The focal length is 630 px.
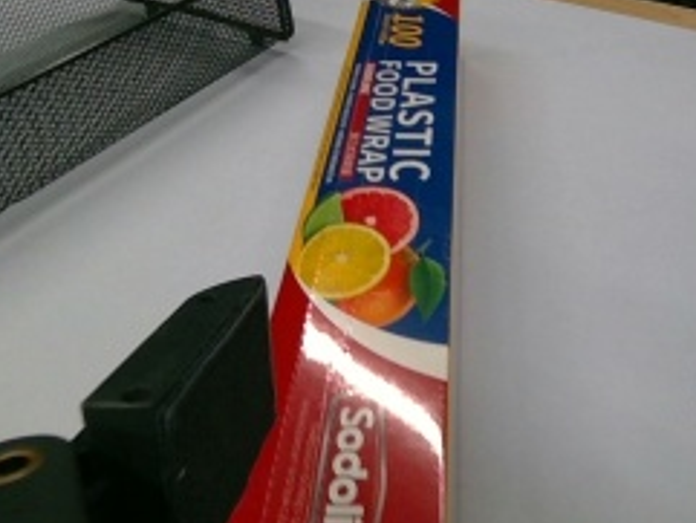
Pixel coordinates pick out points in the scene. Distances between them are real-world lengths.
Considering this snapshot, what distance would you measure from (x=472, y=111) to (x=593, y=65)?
3.42 inches

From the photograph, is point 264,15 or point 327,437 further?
point 264,15

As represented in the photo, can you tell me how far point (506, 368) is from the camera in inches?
8.80

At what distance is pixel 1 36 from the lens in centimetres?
49.7

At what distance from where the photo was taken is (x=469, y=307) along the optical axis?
0.246m

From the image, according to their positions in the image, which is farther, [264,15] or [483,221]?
[264,15]

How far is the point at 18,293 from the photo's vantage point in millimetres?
290

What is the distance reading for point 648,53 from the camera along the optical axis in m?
0.361

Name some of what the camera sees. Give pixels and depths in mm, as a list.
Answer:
- box (371, 301): 180 mm

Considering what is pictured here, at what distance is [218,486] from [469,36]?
0.383m

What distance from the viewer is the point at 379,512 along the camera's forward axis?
136mm

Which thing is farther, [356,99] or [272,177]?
[272,177]

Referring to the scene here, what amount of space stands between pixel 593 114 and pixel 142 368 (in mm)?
310

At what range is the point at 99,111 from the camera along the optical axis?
33.2 centimetres

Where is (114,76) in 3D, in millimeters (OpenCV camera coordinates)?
(-114, -91, 330)

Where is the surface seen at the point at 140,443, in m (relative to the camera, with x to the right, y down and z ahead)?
(-0.021, 0.019, 0.067)

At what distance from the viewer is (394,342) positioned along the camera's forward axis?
6.65 inches

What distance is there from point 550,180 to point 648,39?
6.24 inches
